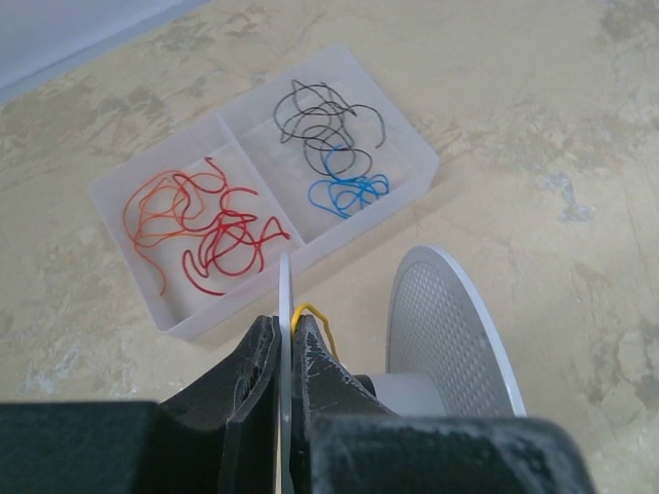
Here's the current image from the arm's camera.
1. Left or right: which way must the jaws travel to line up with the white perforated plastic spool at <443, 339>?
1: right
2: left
1
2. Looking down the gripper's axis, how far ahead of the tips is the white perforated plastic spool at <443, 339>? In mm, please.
6 millimetres
